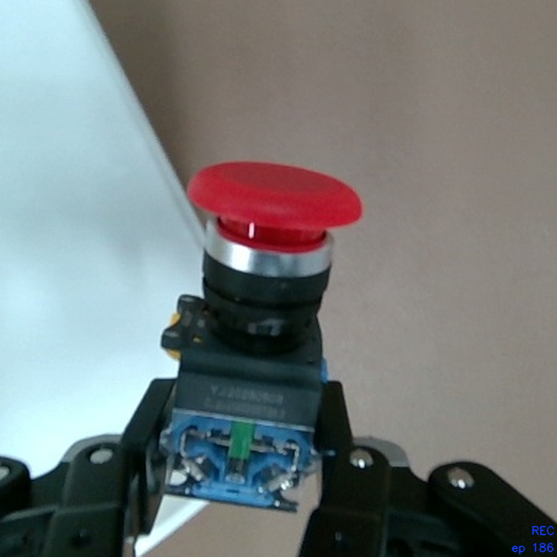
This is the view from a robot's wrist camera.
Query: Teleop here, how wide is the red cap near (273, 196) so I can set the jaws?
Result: 3.9cm
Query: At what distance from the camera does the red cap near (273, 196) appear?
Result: 12.2cm
